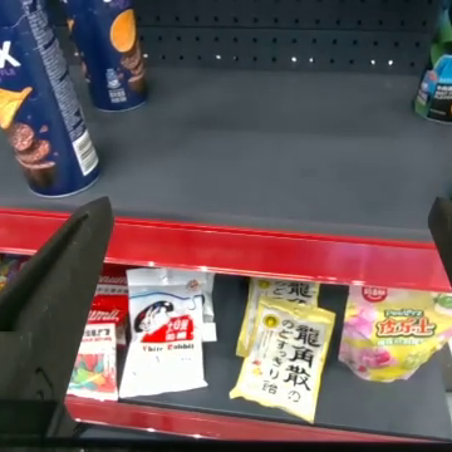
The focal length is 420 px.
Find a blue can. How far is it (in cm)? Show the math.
Pixel: (101, 18)
Opposite edges: (81, 57), (138, 46)
Apparent size = √((138 - 81)² + (57 - 46)²) = 58 px
Real size ≈ 6.0 cm
Depth = focal length × real size / apparent size = 420 × 6.0 / 58 = 43.4 cm
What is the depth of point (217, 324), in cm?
74.8
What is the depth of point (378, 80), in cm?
52.5
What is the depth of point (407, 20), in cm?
49.5
